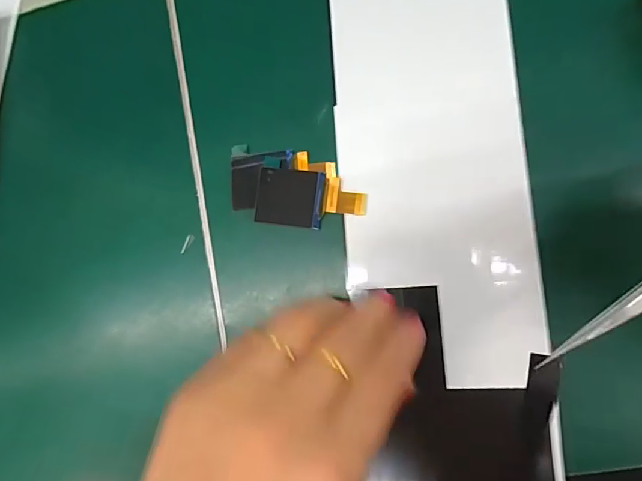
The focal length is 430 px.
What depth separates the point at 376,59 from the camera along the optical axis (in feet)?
0.702

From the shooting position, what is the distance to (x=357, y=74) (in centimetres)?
21.4

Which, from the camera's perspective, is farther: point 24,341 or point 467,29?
point 24,341

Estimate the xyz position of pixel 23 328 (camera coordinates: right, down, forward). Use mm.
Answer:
(-172, 51, 251)

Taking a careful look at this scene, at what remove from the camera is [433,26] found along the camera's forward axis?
213mm

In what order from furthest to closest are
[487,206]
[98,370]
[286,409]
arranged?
[98,370]
[487,206]
[286,409]

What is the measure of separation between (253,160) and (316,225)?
1.78 inches

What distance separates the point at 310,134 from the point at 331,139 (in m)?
0.011

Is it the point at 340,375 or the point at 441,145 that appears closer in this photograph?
the point at 340,375

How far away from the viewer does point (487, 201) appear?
19.9cm

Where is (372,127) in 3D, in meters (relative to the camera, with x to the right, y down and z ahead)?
(0.025, -0.055, 0.211)

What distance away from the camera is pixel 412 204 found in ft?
0.672

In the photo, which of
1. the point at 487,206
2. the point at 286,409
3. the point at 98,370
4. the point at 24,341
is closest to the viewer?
the point at 286,409

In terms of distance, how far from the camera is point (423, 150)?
207 millimetres

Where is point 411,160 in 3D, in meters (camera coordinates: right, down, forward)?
(0.043, -0.038, 0.207)

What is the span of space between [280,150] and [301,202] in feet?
0.094

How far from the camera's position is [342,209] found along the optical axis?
20.6 cm

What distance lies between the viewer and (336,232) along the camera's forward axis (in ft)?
0.677

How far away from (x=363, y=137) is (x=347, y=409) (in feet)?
0.415

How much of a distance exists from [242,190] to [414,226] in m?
0.085

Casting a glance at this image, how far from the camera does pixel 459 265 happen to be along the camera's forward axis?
0.198 m

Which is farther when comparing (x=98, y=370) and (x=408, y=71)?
(x=98, y=370)
